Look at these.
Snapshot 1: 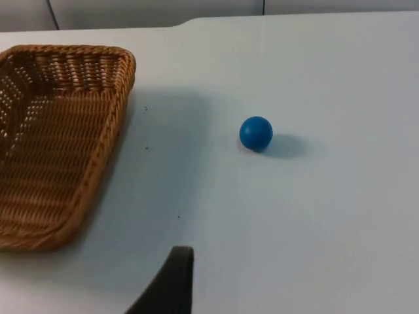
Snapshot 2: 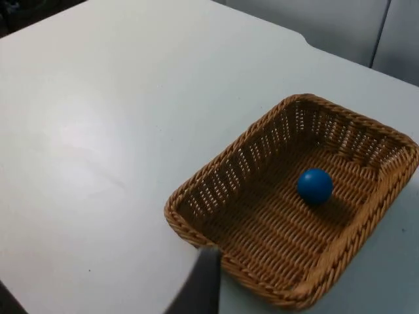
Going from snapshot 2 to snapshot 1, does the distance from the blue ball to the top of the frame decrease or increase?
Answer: decrease
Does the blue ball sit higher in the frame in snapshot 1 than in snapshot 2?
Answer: yes
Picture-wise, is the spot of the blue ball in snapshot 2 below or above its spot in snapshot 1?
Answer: below
